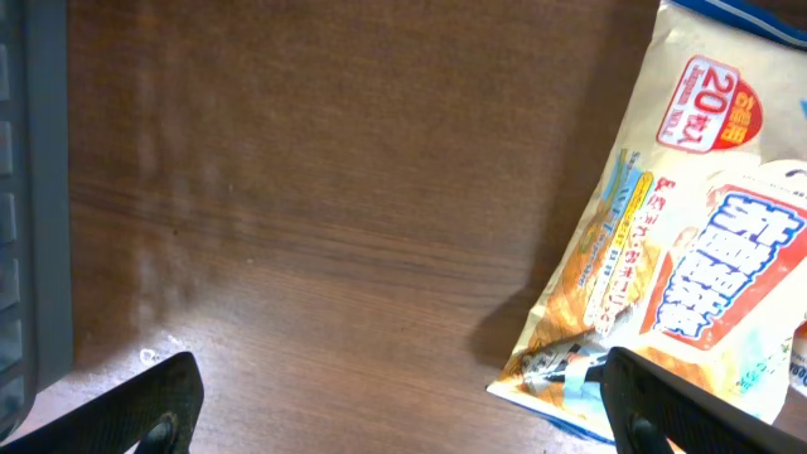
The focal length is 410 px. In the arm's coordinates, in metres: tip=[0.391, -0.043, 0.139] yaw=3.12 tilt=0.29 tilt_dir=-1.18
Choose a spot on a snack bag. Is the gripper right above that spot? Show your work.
Snack bag: pixel (676, 285)
Going straight down, the gripper lands at: (433, 239)
Gap right in the image ≈ 0.117 m
Gap up in the image ≈ -0.010 m
Image right, in the arm's axes = (cos(yaw), sin(yaw)) = (cos(3.12), sin(3.12)) = (-1.000, 0.022)
Image up, in the arm's axes = (-sin(yaw), cos(yaw)) = (-0.022, -1.000)
Move = gap right · image right + gap up · image up = 0.117 · (-1.000, 0.022) + (-0.010) · (-0.022, -1.000) = (-0.117, 0.013) m
Target = tip + move = (0.391, -0.043) + (-0.117, 0.013) = (0.274, -0.030) m
Distance to move = √((-0.117)² + 0.013²) = 0.118 m
Lined up (within 0.02 m)? 0.118 ≥ 0.02, so no
